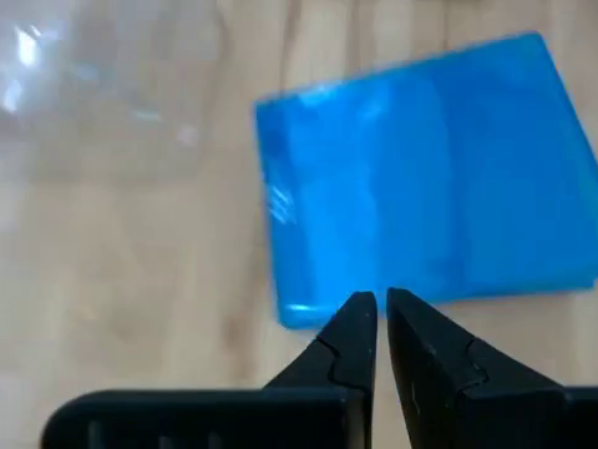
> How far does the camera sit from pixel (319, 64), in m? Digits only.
0.279
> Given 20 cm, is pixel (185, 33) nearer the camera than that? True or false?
false
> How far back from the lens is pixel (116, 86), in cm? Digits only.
31.5
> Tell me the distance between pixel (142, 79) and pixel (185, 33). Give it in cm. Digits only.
5.0
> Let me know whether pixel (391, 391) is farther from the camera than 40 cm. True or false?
false
